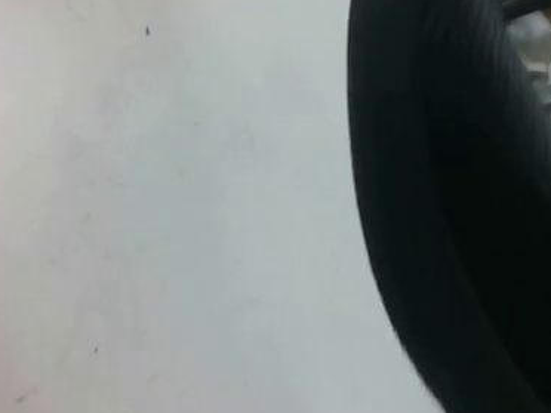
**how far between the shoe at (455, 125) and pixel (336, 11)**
599 mm

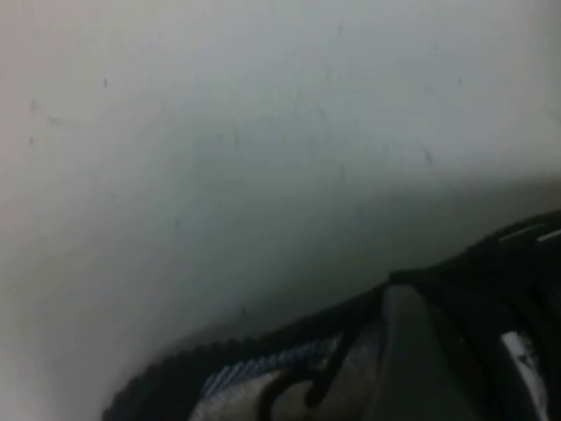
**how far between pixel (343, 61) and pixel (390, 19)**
33 mm

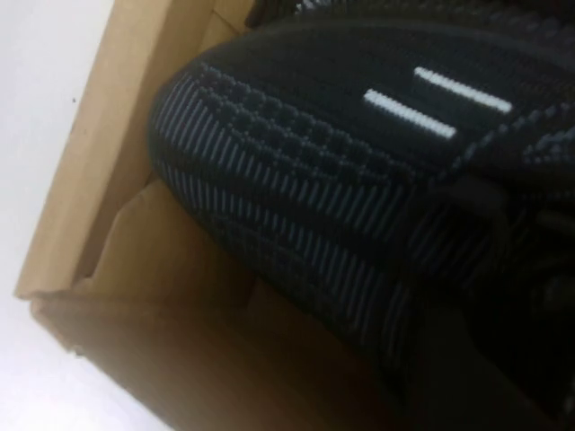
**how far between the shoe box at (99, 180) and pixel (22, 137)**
328 mm

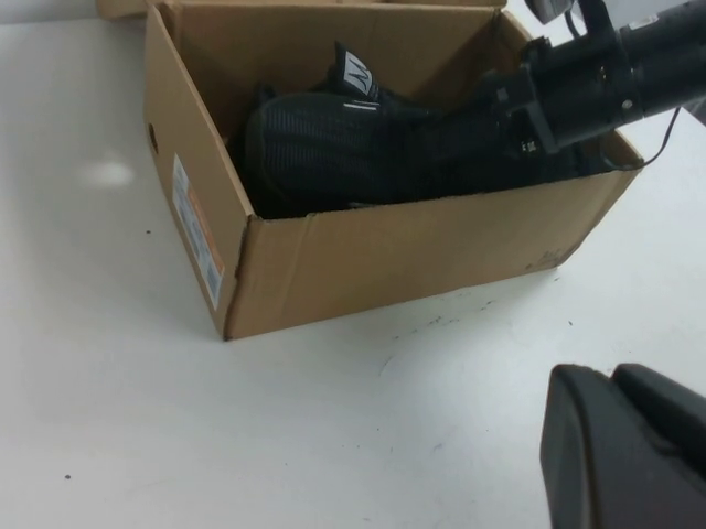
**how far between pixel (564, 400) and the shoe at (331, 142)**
376 mm

